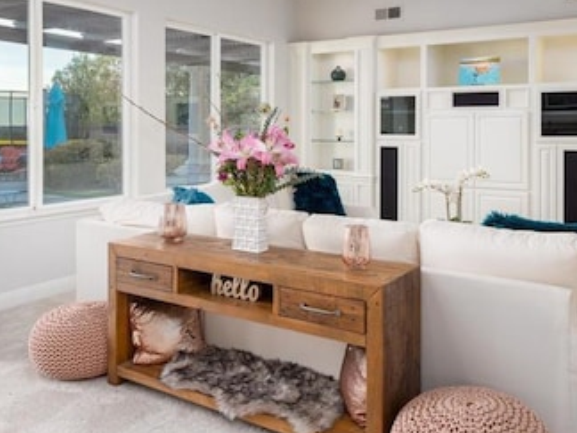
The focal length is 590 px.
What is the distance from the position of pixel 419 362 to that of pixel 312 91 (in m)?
5.07

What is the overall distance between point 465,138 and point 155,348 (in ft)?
13.4

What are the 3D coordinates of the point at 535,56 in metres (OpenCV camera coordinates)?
(2.38, -1.54, 5.47)

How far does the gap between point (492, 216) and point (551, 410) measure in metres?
0.90

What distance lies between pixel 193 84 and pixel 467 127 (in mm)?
2798

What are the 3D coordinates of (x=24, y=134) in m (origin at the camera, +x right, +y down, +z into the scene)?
(-1.96, -0.62, 4.57)

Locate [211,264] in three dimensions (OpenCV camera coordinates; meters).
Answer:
(-0.32, 0.20, 2.50)

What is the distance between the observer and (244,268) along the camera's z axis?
2384mm

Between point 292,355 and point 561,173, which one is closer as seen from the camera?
point 292,355

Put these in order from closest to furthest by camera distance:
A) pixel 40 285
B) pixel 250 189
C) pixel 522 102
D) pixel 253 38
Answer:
pixel 250 189, pixel 40 285, pixel 522 102, pixel 253 38

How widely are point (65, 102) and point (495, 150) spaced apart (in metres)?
3.92

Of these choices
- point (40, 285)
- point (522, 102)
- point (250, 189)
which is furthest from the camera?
point (522, 102)

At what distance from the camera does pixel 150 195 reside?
5462mm

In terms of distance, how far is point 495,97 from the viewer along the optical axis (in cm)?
565

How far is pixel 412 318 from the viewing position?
2258mm

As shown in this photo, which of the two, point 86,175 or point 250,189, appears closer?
point 250,189

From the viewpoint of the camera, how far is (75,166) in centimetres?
497

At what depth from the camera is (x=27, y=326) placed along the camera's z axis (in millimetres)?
3940

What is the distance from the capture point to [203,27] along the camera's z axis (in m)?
5.91

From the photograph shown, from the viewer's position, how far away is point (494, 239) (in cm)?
225

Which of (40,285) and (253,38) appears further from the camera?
(253,38)

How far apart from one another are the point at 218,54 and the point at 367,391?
15.7 feet

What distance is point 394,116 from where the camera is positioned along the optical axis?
6370 millimetres
